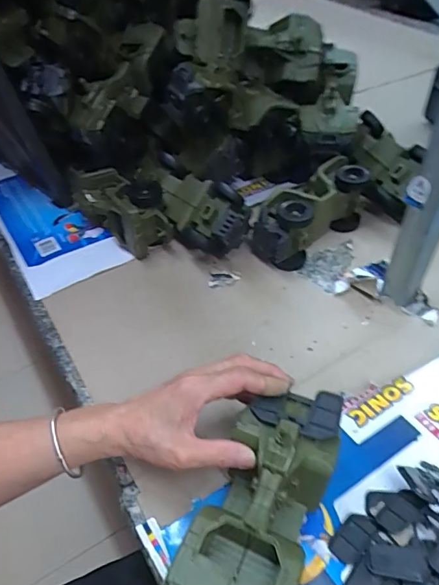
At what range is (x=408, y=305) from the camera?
543mm

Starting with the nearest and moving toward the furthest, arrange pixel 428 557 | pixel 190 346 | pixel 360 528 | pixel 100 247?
pixel 428 557, pixel 360 528, pixel 190 346, pixel 100 247

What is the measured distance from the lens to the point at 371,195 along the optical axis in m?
0.630

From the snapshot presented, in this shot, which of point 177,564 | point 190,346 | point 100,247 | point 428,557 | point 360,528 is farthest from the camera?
point 100,247

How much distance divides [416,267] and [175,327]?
0.278 metres

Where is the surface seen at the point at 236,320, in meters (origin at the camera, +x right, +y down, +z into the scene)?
(0.020, 0.034, 0.543)

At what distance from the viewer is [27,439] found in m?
0.346

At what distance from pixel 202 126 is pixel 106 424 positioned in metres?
0.389

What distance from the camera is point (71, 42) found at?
609 millimetres

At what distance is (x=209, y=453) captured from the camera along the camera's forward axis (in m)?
0.340

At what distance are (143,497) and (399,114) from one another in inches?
37.42

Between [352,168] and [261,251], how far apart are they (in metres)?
0.168

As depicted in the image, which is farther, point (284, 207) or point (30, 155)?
point (30, 155)

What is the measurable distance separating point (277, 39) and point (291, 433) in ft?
1.680

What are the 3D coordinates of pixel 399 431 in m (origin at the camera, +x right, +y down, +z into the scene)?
(0.166, 0.130, 0.423)

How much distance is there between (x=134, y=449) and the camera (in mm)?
349

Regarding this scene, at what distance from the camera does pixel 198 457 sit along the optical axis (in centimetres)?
33.7

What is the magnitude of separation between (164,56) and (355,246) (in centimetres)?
36.0

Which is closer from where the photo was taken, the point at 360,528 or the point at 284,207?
the point at 360,528

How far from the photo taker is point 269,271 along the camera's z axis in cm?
58.4

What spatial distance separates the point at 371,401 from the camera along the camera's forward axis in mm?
443

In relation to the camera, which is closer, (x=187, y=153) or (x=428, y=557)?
(x=428, y=557)

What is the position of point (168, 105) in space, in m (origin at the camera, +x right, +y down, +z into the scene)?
(-0.066, -0.236, 0.589)
